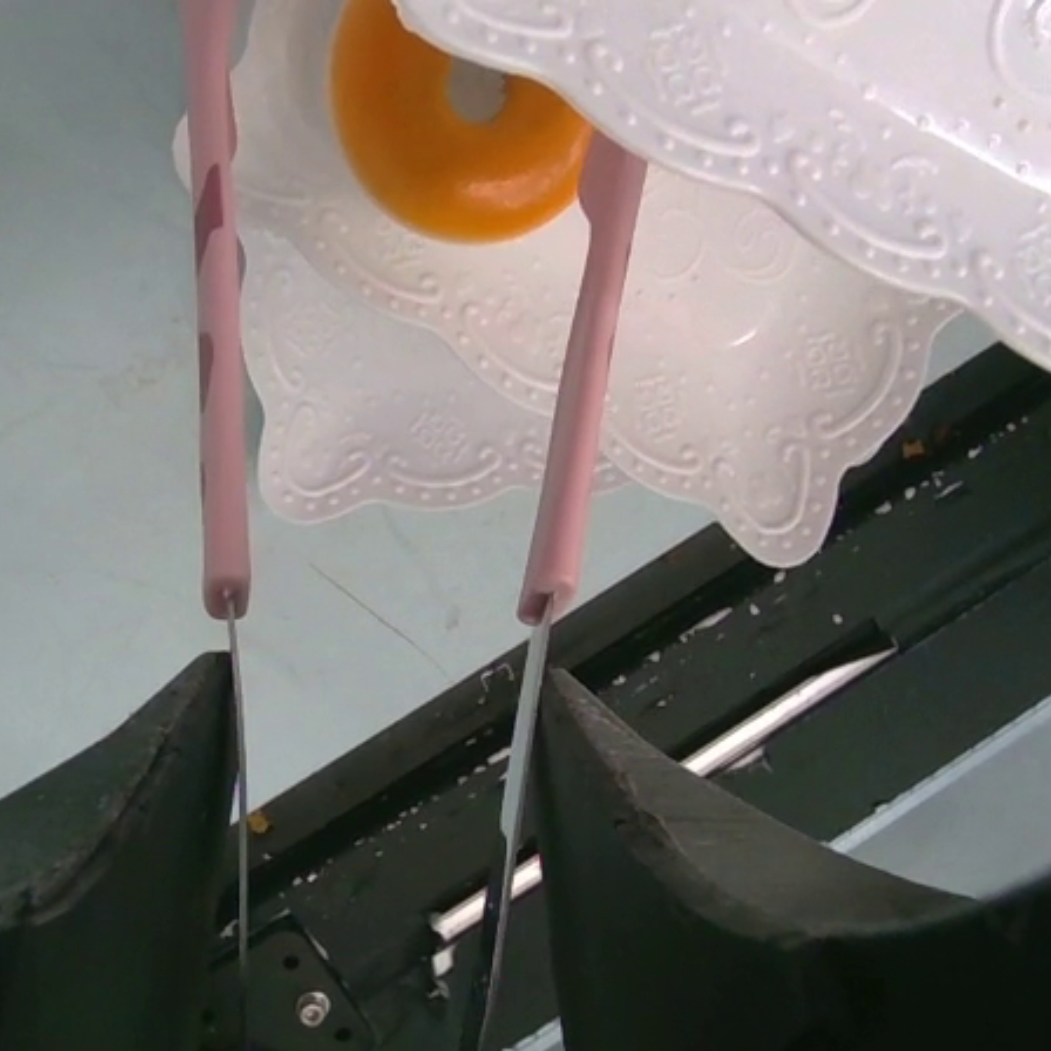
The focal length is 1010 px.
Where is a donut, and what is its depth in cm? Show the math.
Location: (465, 177)
Edges: (331, 76), (564, 206)
Size in pixels = sqrt((564 - 331)**2 + (206 - 76)**2) = 267 px
Physical size ~ 6.1 cm
Depth = focal length * physical size / size in pixels = 1010 * 6.1 / 267 = 23.1 cm
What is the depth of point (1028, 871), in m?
0.464
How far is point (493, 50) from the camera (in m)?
0.124
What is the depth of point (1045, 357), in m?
0.139
